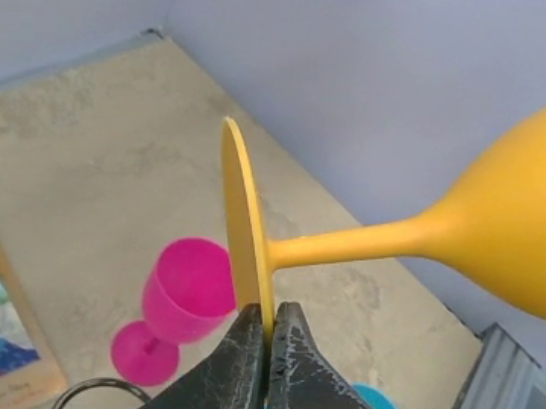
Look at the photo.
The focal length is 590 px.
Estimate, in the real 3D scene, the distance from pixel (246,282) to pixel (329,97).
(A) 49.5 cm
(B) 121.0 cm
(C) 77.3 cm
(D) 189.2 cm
(C) 77.3 cm

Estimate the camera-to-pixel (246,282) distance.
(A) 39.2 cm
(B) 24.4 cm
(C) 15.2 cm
(C) 15.2 cm

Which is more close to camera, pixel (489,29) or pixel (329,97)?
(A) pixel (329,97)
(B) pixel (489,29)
(B) pixel (489,29)

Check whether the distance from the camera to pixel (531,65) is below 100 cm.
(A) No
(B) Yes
(B) Yes

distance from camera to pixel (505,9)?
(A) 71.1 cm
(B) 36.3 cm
(A) 71.1 cm

